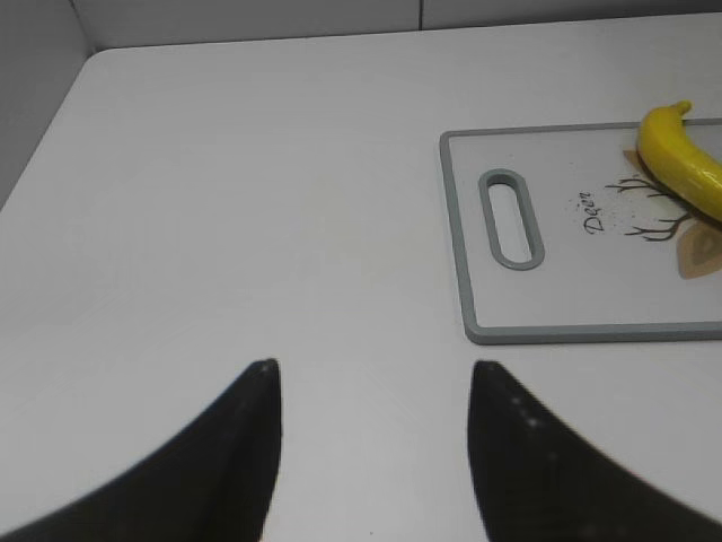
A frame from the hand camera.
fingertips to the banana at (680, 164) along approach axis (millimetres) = 335
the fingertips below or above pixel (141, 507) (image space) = above
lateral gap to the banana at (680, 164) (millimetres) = 244 right
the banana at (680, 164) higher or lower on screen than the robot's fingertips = higher
